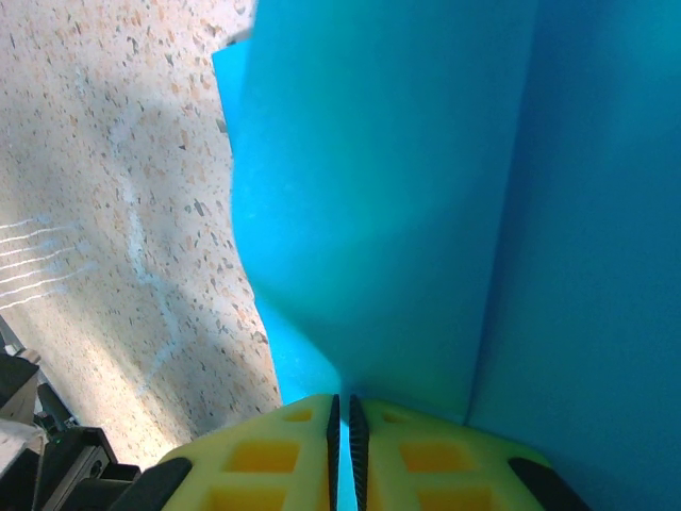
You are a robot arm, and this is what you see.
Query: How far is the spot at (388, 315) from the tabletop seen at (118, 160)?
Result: approximately 11.1 centimetres
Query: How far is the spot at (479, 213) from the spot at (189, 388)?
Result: approximately 13.8 centimetres
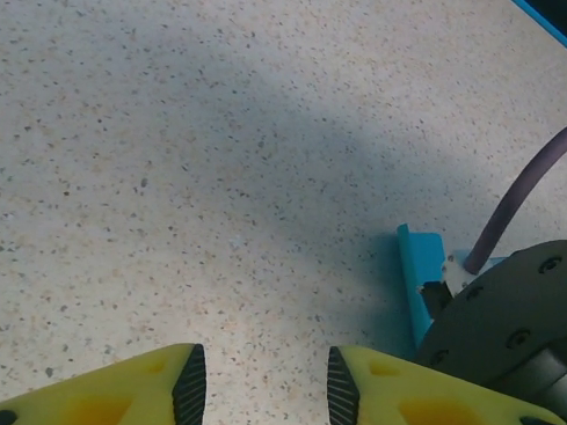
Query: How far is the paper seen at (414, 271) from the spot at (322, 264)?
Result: approximately 6.6 centimetres
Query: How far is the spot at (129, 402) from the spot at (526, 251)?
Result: approximately 11.6 centimetres
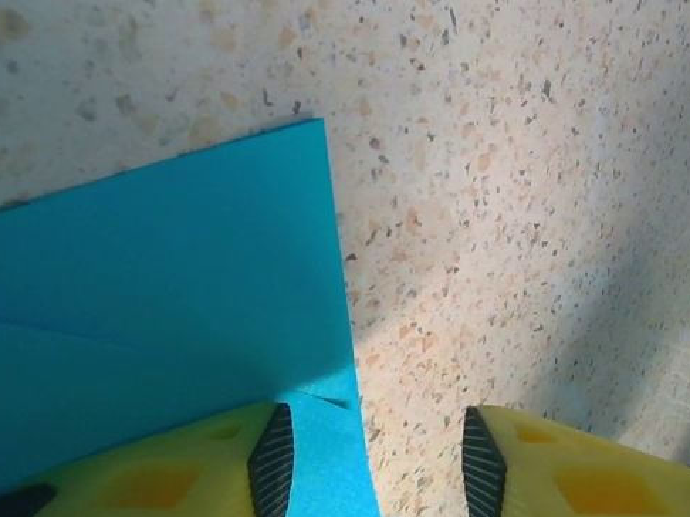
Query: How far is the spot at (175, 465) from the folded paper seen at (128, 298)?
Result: approximately 2.2 centimetres
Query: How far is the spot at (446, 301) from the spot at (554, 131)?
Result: approximately 5.2 centimetres
